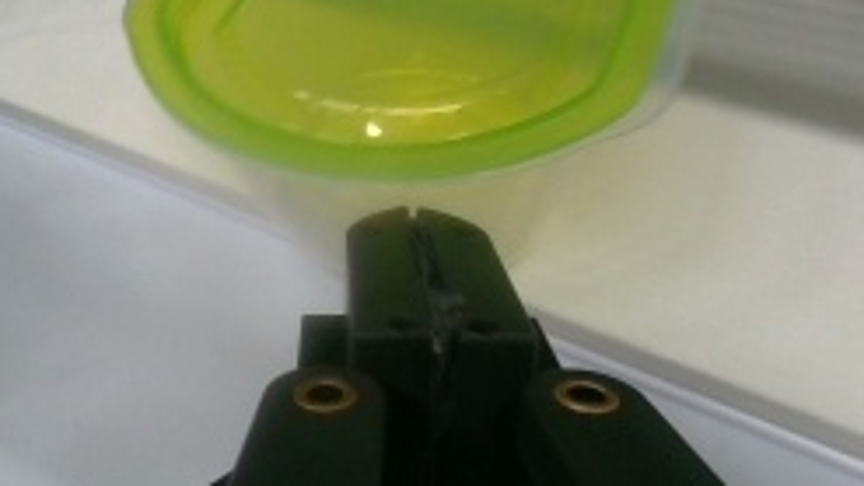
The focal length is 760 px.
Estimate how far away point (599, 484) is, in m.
0.062
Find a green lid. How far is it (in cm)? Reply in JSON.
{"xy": [400, 15], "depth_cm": 14.4}
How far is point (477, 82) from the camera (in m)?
0.119
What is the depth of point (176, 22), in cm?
14.5
